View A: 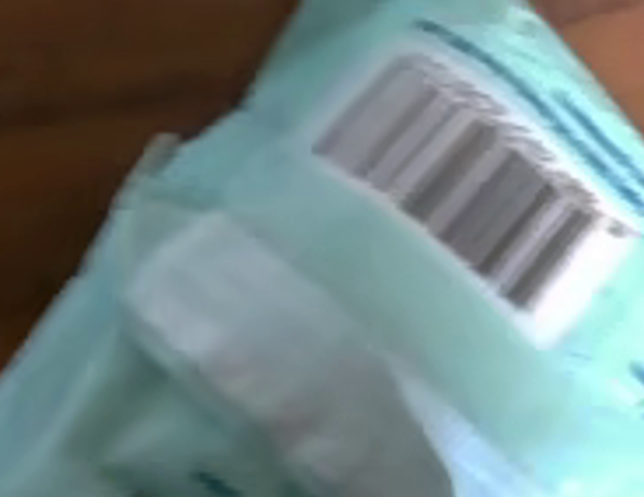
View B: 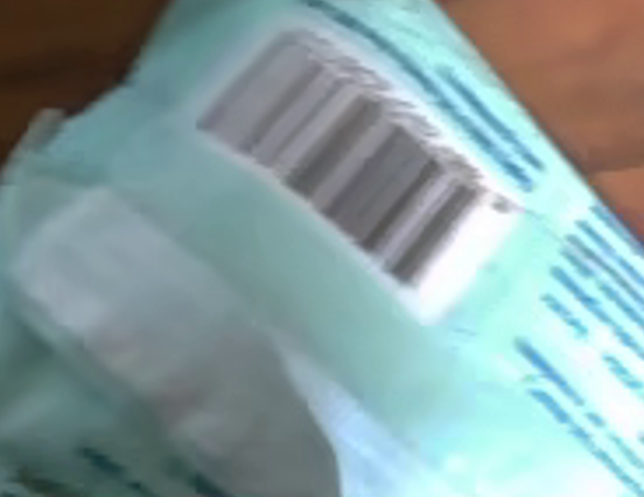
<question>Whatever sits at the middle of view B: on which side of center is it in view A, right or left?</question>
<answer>Right</answer>
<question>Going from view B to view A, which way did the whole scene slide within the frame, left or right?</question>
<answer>Right</answer>
